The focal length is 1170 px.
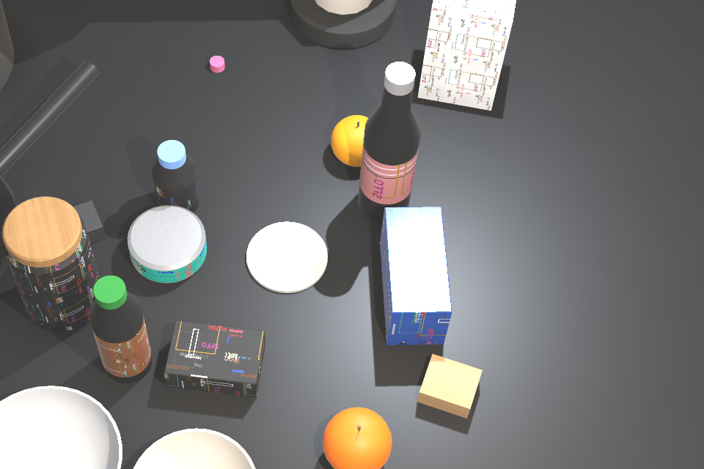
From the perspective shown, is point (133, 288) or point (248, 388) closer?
point (248, 388)

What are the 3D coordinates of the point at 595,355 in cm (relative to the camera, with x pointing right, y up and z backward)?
(26.3, -13.1, -126.3)

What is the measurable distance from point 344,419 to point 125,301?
242mm

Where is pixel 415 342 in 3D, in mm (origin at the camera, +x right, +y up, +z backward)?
(68, -116, -1254)

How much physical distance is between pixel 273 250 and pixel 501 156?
0.994 feet

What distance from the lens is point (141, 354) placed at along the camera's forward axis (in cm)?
118.3

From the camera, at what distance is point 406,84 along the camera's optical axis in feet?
3.785

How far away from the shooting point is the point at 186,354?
120.1cm

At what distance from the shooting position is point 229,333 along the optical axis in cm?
121.6

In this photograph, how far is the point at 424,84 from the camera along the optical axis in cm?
141.7

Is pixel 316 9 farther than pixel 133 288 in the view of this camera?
Yes

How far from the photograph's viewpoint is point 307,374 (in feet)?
4.048

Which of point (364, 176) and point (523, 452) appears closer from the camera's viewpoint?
point (523, 452)

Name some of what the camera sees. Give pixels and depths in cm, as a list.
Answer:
- coaster (287, 257): 130.4 cm
- bottle (175, 176): 126.7 cm

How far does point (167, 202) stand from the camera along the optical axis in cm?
130.2

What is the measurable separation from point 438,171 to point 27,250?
1.628 ft

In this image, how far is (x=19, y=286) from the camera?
1183 mm

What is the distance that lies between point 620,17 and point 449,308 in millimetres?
550
